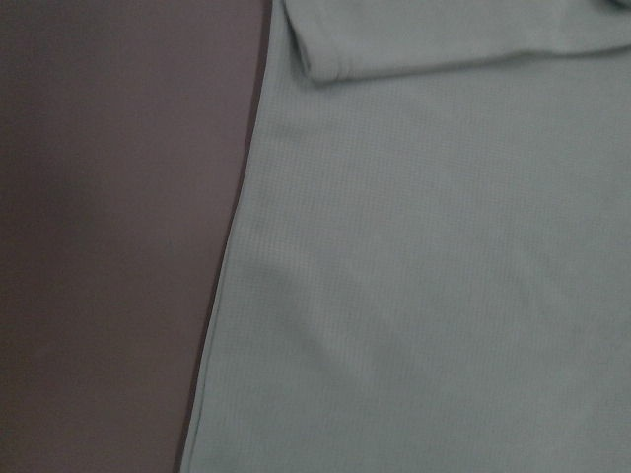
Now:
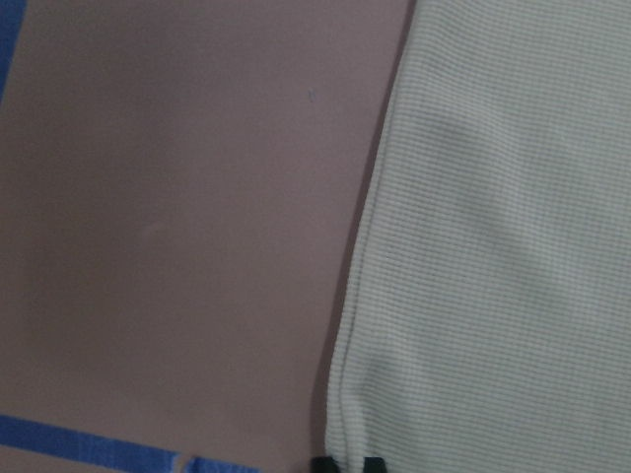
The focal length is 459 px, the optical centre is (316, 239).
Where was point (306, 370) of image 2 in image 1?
[167, 453]
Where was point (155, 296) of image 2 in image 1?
[47, 407]
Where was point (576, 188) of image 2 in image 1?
[359, 306]
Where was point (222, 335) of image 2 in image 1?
[101, 433]
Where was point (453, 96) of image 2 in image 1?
[270, 245]
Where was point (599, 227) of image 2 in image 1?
[375, 332]
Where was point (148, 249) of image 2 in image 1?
[40, 372]
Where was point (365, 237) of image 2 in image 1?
[209, 352]
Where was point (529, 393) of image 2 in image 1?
[330, 454]
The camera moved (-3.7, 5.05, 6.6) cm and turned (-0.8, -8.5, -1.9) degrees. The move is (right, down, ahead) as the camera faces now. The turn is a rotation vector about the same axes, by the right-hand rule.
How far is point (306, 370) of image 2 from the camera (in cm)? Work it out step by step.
In image 1: (167, 453)
Lens distortion: small
Without the rotation = (167, 453) rotated by (0.8, 8.5, 1.9) degrees = (233, 434)
Shift in x = 233 - 306 = -73 px
Pixels from centre = 233 - 316 = -83 px
Depth = (focal length · move right - pixels from centre · move ahead) / shift = (459 · (-3.7) - (-83) · 6.6) / (-73) = (-1698.3 - (-547.8)) / (-73) = -1150.5 / (-73) = 15.8 cm
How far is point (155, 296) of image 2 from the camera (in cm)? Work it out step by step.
In image 1: (47, 407)
Lens distortion: small
Without the rotation = (47, 407) rotated by (0.8, 8.5, 1.9) degrees = (128, 381)
Shift in y = 381 - 296 = 85 px
Pixels from centre = 381 - 239 = 142 px
Depth = (focal length · move down - pixels from centre · move ahead) / shift = (459 · 5.05 - 142 · 6.6) / 85 = (2317.95 - 937.2) / 85 = 1380.75 / 85 = 16.2 cm
